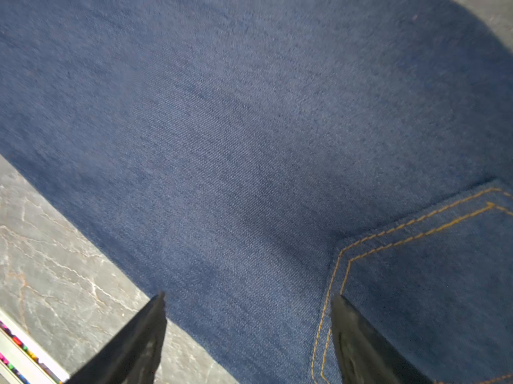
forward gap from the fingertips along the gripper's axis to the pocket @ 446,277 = 1.0 inches
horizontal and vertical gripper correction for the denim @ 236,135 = Left: 0.2 inches, up: 2.0 inches
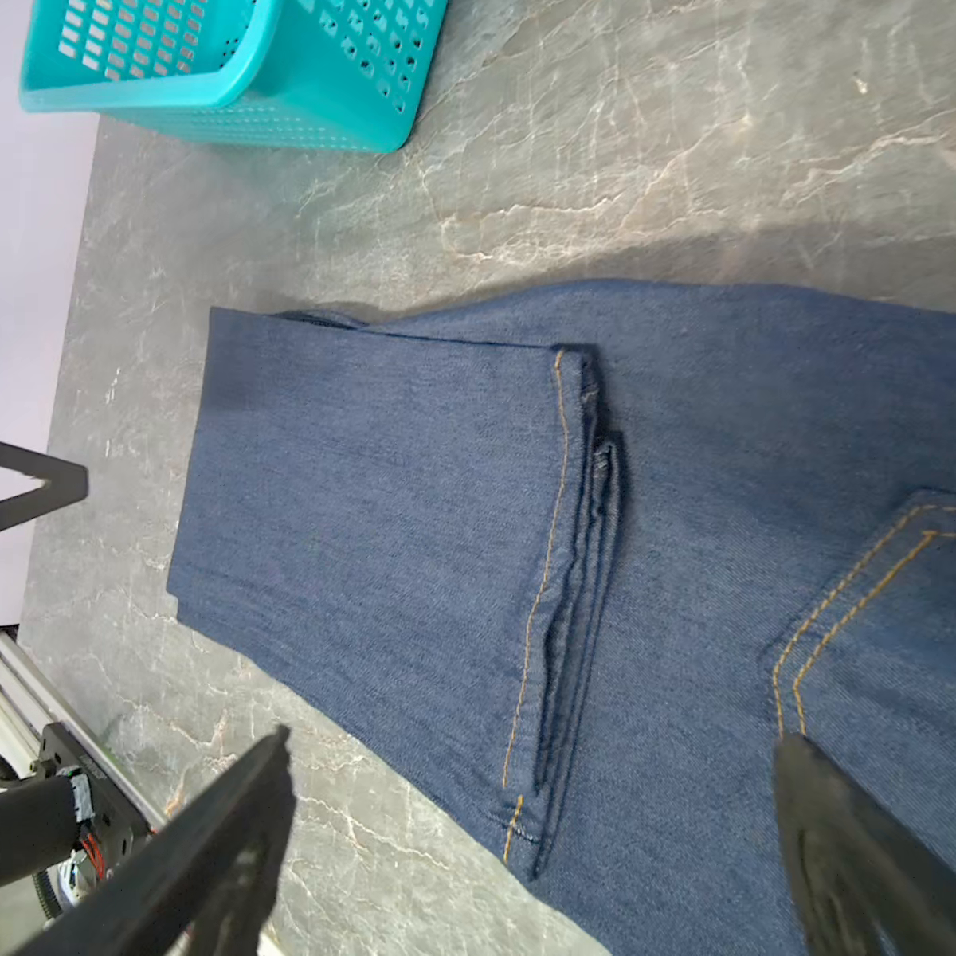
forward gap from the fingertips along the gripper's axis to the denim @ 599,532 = 4.6 inches
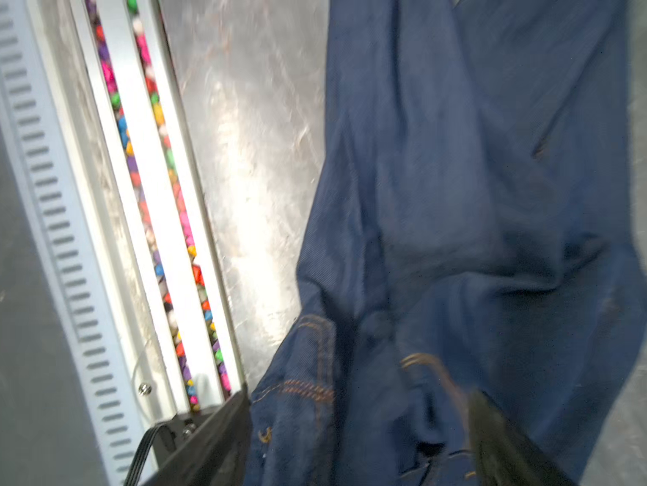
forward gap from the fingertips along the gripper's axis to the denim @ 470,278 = 4.8 inches
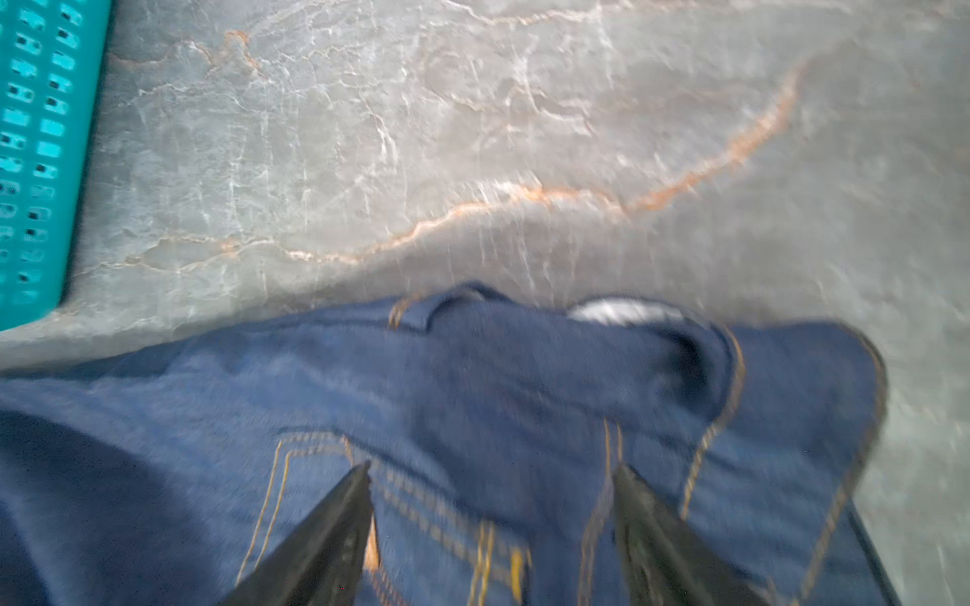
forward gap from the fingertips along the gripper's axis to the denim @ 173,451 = 2.3 inches
